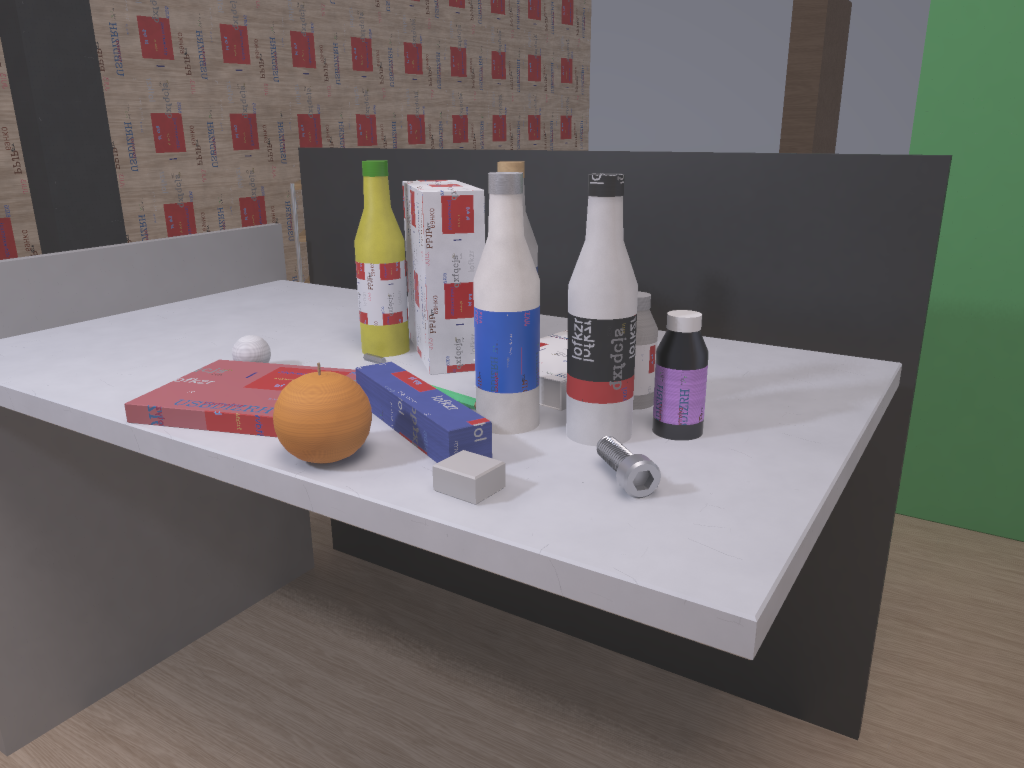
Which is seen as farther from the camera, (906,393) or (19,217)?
(19,217)

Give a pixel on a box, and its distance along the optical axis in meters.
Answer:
(221,397), 0.772 meters

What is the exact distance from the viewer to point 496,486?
0.610 m

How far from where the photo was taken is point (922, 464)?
181.2 centimetres

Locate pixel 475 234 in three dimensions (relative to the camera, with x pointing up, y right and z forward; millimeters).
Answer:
(164, -40, 868)

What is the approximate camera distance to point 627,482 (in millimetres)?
593

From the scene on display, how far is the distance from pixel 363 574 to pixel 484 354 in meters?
1.057

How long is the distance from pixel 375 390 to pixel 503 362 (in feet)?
0.457

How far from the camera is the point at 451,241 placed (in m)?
0.863

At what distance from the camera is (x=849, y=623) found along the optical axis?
1.148 metres

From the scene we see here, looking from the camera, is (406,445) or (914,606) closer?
(406,445)

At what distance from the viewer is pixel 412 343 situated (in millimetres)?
1034

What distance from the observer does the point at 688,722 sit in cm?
122.9

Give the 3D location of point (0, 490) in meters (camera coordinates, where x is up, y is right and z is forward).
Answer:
(-0.148, -0.712, 1.103)

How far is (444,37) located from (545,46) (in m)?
0.957

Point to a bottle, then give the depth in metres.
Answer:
(507, 315), 0.694 metres

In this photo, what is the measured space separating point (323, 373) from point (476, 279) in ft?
0.514

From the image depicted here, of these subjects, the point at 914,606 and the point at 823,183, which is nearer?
the point at 823,183

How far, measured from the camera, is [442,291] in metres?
0.878
